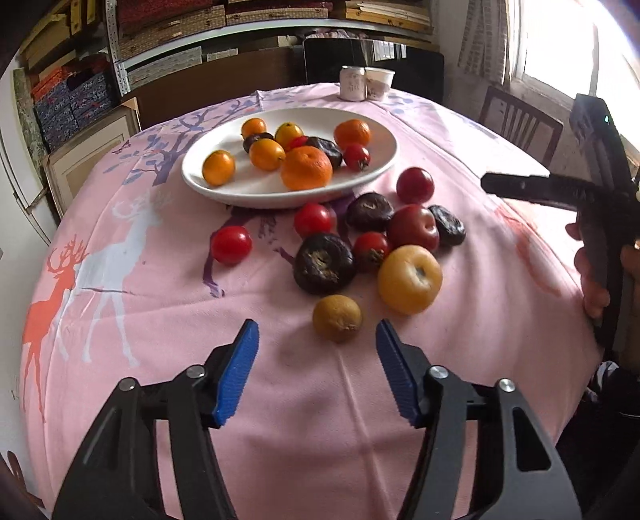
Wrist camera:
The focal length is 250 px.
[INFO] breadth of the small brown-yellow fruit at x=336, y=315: 1 inch.
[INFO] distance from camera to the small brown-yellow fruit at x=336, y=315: 5 inches.
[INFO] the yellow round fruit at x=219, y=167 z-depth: 9 inches.
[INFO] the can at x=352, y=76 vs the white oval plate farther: The can.
